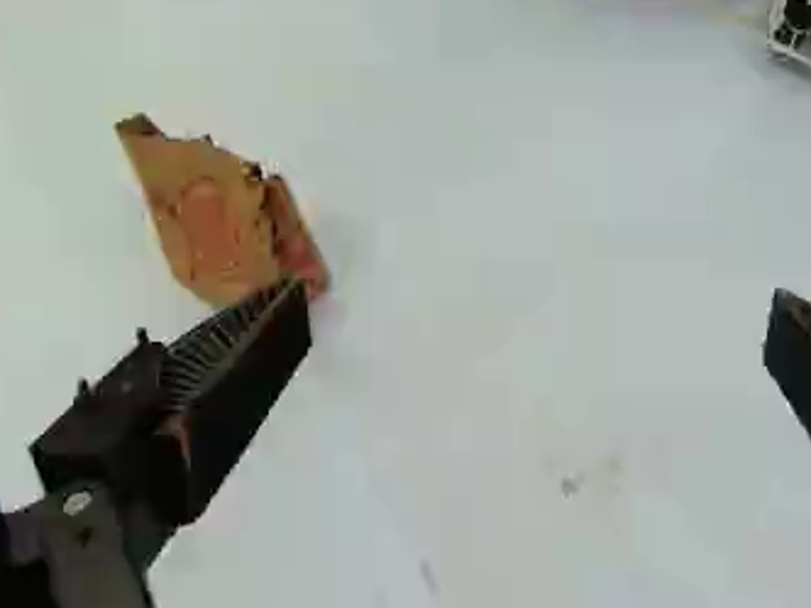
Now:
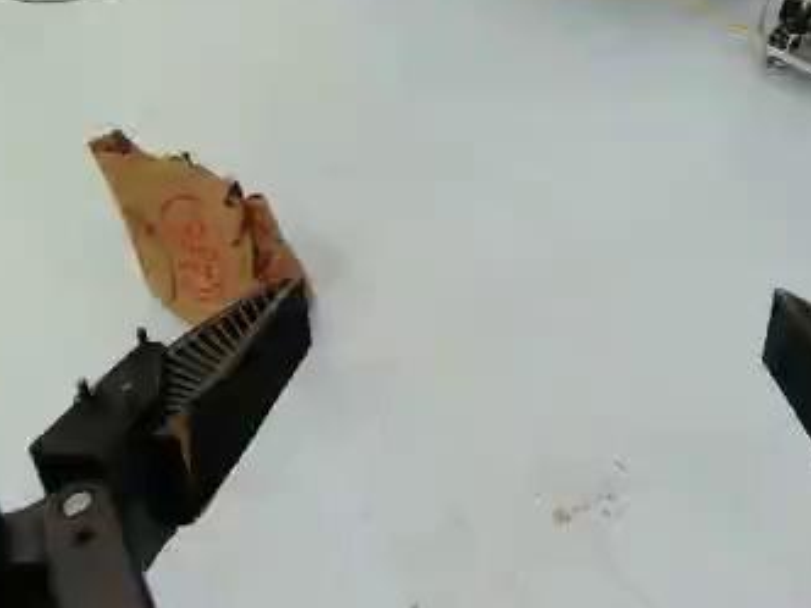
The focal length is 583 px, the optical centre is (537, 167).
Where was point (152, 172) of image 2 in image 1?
[174, 153]
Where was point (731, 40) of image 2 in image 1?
[737, 36]
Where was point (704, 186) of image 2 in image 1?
[709, 177]
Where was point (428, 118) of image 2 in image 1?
[438, 109]
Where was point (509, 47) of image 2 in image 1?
[517, 41]
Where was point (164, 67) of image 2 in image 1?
[180, 58]
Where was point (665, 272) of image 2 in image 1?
[670, 259]
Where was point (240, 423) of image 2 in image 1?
on the gripper
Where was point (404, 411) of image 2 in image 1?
[415, 389]
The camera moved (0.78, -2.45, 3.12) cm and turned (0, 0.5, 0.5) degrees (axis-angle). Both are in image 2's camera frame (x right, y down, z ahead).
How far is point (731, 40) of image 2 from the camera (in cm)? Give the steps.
Match in image 1: (737, 36)
Lens distortion: small
With the camera's turn undone = (737, 36) rotated by (0, -0.5, -0.5) degrees = (730, 35)
Disparity in y = 35 - 40 = -5 px, too small to triangulate
Depth: about 196.8 cm
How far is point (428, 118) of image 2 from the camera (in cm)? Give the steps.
Match in image 1: (438, 109)
Lens distortion: small
With the camera's turn undone = (438, 109) rotated by (0, -0.5, -0.5) degrees = (432, 110)
Disparity in y = 110 - 118 = -8 px, too small to triangulate
Depth: about 161.4 cm
